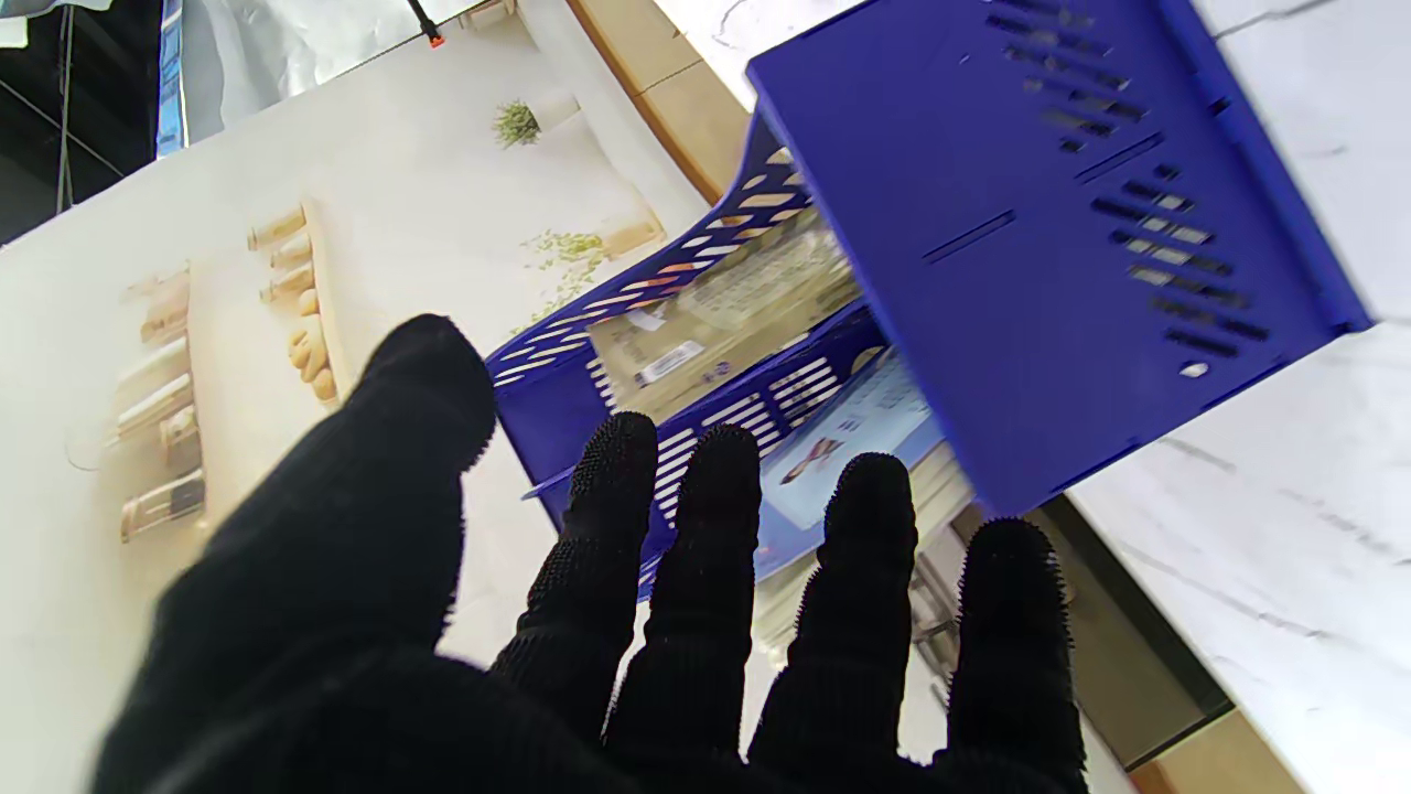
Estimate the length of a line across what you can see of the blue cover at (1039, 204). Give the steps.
True size ≈ 12.6 cm
Edge pixels: (869, 300), (1239, 93)
Size in pixels = sqrt((1239 - 869)^2 + (300 - 93)^2) = 424 px
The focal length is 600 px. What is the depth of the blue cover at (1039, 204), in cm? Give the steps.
Distance = focal length * true size / size in pixels = 600 * 12.6 / 424 = 17.8 cm
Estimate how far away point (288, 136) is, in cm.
95.7
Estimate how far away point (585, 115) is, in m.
0.865
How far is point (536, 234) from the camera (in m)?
0.784
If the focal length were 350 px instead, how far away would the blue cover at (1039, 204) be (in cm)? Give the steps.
Distance = focal length * true size / size in pixels = 350 * 12.6 / 424 = 10.4 cm
